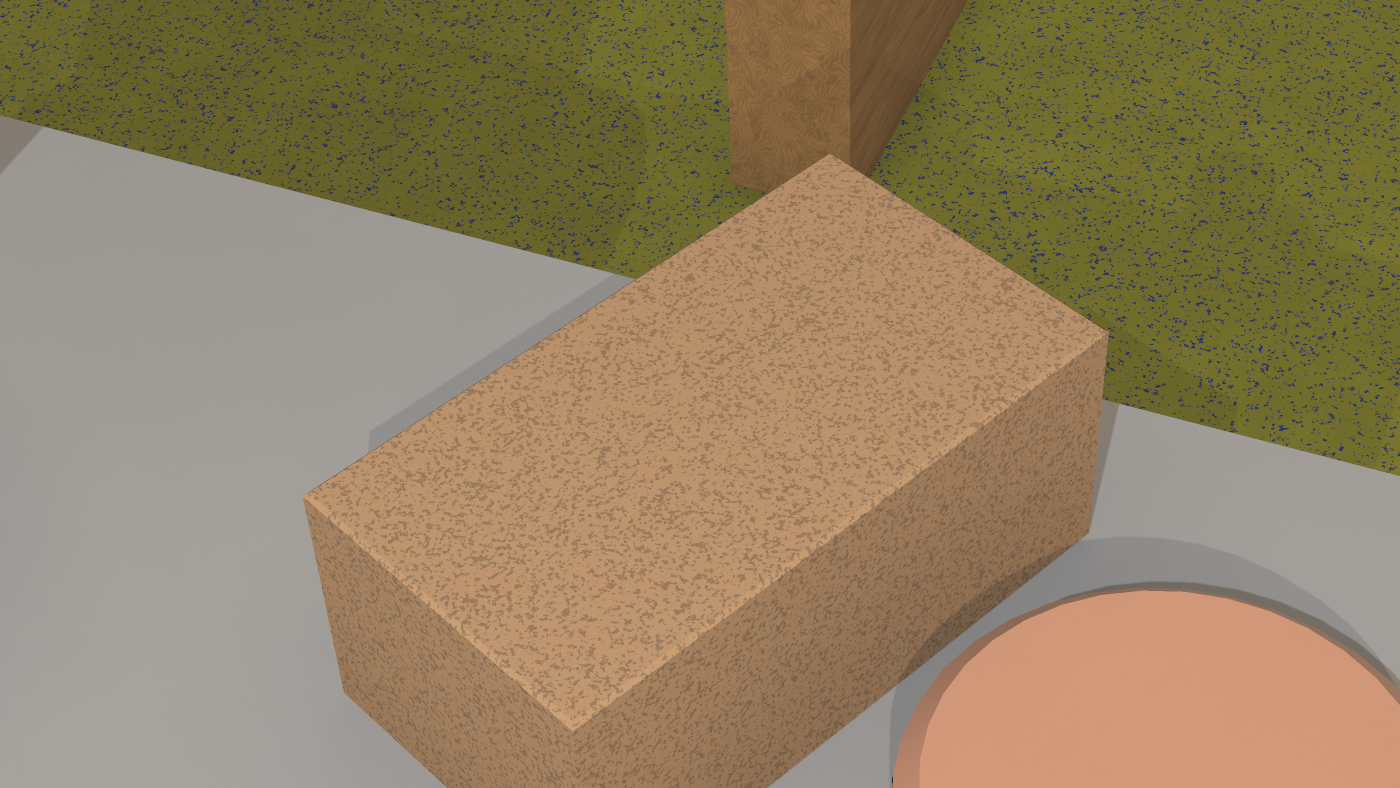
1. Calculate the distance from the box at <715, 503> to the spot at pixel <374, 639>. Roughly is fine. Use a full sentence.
From the box at <715, 503> to the spot at pixel <374, 639> it is 6 centimeters.
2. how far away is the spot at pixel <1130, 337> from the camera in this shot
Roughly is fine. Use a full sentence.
From where the picture was taken, the spot at pixel <1130, 337> is about 174 centimeters away.
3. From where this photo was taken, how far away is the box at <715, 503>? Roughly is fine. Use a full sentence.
The box at <715, 503> is at a depth of 42 centimeters.
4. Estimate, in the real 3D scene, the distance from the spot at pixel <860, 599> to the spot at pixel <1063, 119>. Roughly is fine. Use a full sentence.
The estimated distance from the spot at pixel <1063, 119> to the spot at pixel <860, 599> is 150 centimeters.
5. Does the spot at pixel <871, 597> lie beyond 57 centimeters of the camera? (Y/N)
N
